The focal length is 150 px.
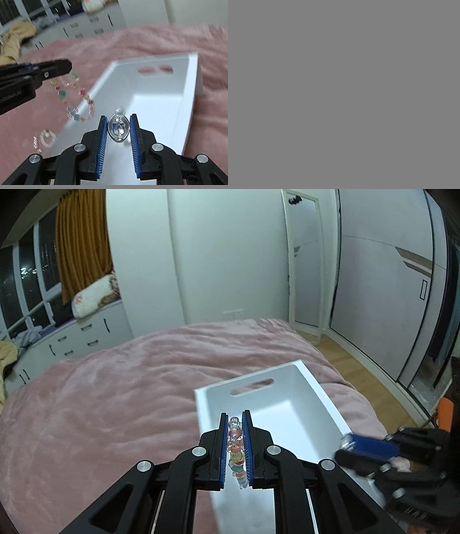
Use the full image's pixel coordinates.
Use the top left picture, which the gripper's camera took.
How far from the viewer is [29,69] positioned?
12.9 centimetres

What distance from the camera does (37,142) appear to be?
0.366 m

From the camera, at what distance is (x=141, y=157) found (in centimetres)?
7.3

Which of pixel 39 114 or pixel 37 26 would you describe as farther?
pixel 37 26

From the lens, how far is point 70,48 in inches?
31.43

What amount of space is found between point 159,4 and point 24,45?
1.777 meters

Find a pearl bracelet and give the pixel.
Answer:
(46, 136)

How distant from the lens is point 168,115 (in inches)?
10.89

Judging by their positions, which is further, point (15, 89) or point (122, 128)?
point (122, 128)

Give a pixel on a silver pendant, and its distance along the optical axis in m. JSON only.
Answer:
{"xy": [118, 129], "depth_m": 0.117}

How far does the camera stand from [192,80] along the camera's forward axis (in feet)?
0.593

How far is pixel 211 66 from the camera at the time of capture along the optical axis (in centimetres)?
29.1

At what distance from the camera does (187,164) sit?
6.6 cm

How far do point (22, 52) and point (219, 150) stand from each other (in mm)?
2159

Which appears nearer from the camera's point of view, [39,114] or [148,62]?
[148,62]

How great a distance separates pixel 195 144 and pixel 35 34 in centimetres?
234.4

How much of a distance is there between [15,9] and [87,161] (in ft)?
9.969

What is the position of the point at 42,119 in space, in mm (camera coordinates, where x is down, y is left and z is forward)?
(88, 228, 427)

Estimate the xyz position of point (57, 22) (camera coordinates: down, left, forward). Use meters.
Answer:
(-1.078, 0.895, 2.011)

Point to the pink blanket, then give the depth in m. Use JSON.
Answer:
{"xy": [227, 104], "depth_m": 0.215}
